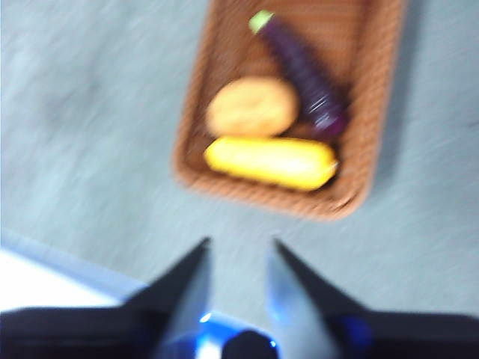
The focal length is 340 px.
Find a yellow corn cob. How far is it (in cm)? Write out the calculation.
Position in the image: (271, 161)
Edge pixels: (267, 183), (273, 138)
Apparent span = sqrt((273 - 267)**2 + (183 - 138)**2) = 45 px
True span ~ 4.6 cm
Distance = focal length * true span / apparent span = 340 * 4.6 / 45 = 34.8 cm
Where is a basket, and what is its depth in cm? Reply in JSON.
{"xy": [299, 202], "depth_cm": 29.6}
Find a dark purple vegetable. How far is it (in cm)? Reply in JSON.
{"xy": [306, 75], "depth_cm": 32.6}
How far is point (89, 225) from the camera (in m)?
0.448
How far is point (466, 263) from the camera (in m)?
0.301
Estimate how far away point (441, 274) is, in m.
0.306
